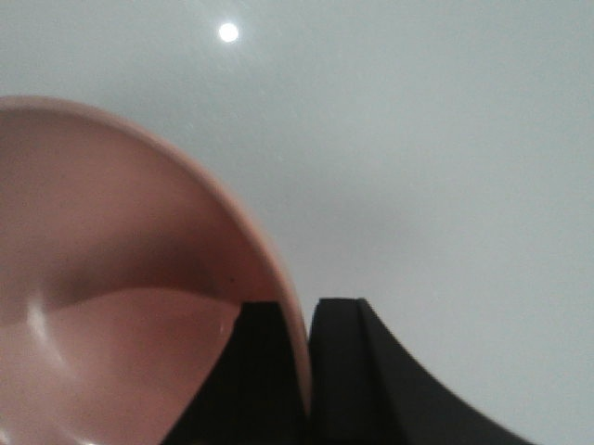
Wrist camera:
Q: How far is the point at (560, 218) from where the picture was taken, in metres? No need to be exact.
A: 0.24
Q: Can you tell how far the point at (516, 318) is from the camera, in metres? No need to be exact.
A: 0.23
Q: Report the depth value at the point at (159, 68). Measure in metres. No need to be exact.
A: 0.26
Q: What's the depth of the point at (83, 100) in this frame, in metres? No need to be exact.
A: 0.26
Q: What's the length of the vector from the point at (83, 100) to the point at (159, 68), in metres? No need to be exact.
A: 0.05
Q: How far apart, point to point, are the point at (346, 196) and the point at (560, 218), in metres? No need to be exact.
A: 0.11
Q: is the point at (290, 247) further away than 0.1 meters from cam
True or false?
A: True.
